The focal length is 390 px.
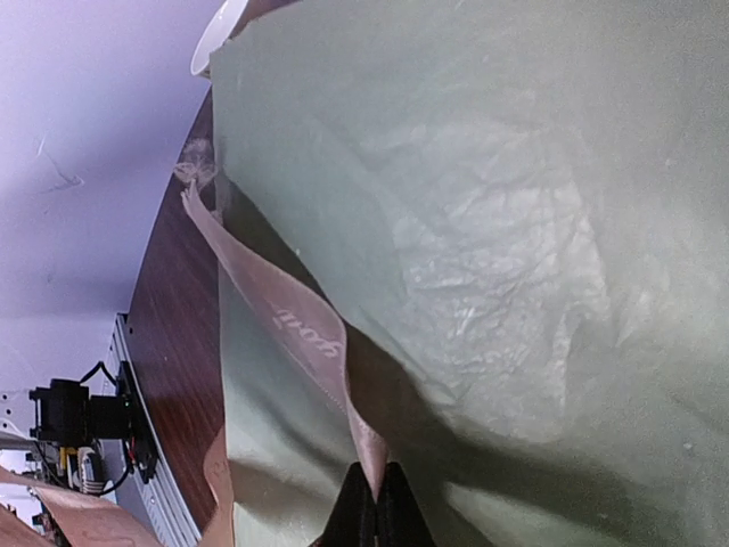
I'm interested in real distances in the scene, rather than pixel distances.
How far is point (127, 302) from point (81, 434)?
279 millimetres

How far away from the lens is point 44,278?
47.5cm

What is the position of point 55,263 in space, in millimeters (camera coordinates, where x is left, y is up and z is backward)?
(507, 12, -479)

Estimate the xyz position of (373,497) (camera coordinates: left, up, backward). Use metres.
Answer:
(-0.001, -0.051, -0.078)

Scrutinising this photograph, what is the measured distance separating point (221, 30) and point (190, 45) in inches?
6.06

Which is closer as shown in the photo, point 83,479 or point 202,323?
point 202,323

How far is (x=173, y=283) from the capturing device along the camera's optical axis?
0.416m

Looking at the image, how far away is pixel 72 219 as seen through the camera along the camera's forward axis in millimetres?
472

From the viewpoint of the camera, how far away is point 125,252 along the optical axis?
1.778 ft

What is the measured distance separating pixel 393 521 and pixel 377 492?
0.59 inches

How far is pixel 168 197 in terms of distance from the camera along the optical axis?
1.626 ft

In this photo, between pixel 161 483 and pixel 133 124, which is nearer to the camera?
pixel 161 483

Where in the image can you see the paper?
(478, 194)

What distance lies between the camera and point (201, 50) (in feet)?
1.221

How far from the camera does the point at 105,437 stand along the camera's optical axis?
407mm

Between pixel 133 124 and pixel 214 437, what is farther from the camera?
pixel 133 124

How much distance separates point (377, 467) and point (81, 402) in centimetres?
49.0

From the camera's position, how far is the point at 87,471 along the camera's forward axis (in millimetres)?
541
